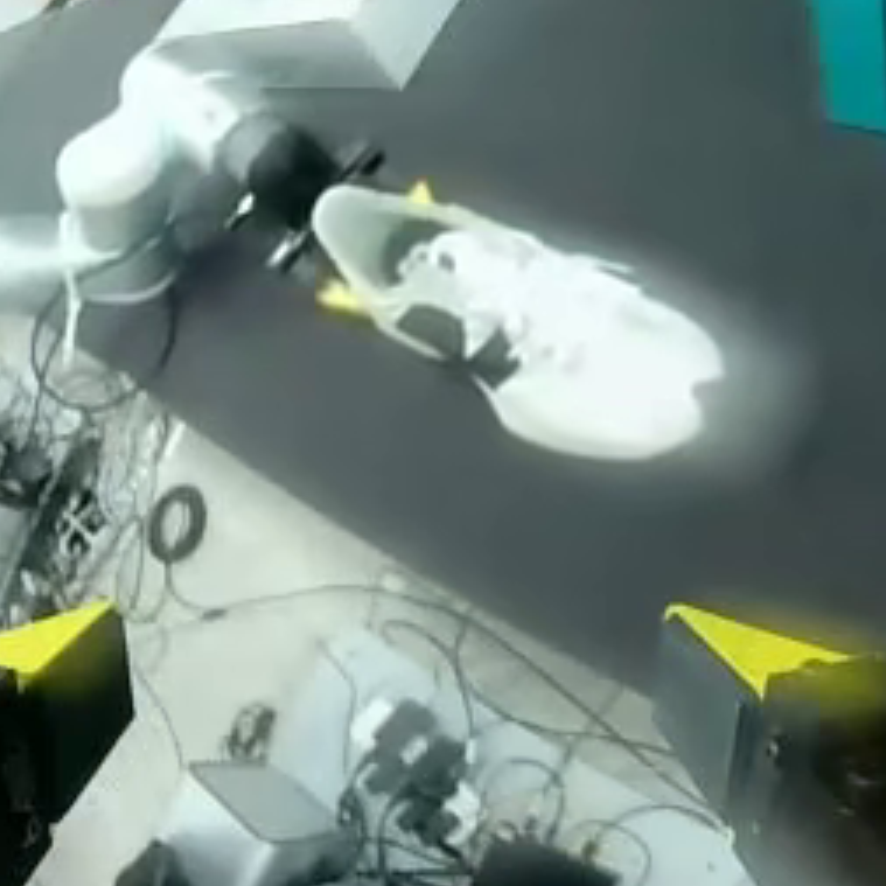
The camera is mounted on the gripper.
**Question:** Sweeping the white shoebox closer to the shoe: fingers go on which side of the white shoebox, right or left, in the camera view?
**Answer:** Left.

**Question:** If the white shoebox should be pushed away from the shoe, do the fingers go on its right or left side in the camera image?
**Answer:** Right.

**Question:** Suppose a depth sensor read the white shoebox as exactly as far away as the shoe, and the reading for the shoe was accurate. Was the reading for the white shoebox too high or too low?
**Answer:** Too low.

